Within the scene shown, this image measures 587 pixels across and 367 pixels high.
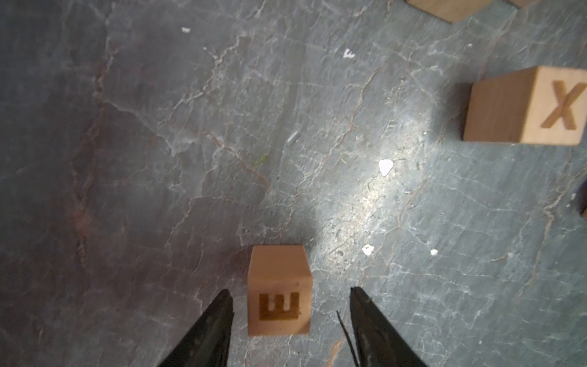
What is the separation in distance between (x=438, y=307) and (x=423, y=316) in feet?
0.039

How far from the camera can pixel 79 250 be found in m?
0.115

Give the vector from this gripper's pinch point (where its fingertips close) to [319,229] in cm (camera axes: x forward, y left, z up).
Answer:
(2.9, -1.7, 2.4)

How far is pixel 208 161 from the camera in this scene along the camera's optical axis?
0.112 meters

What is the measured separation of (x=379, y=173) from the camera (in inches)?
4.74

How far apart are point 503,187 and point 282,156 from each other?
13.9 centimetres

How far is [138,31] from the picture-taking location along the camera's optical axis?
98mm

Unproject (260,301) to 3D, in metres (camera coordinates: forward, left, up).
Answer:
(0.095, 0.014, -0.052)

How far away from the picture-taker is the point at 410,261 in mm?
133

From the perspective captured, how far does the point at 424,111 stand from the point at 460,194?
0.054 meters

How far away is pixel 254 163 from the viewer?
0.373 feet

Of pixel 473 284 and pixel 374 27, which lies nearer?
pixel 374 27

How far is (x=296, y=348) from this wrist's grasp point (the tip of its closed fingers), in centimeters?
6.9

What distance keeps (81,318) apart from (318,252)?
0.478 feet

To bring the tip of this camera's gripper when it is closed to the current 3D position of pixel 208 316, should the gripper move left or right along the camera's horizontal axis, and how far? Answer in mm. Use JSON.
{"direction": "left", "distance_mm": 31}

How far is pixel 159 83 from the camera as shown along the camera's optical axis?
10.3 centimetres

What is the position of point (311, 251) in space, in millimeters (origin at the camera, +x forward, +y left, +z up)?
(126, -12, -40)

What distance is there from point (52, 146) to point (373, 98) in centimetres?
16.8

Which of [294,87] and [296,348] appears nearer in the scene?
[294,87]

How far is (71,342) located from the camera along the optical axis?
0.124 metres

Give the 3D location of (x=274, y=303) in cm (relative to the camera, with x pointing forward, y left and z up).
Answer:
(9.7, 0.8, -5.4)

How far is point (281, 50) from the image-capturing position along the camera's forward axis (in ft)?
0.342

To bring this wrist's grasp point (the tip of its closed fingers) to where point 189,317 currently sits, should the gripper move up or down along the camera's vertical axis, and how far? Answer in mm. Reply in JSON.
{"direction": "down", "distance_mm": 28}

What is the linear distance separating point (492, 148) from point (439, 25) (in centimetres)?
7.3
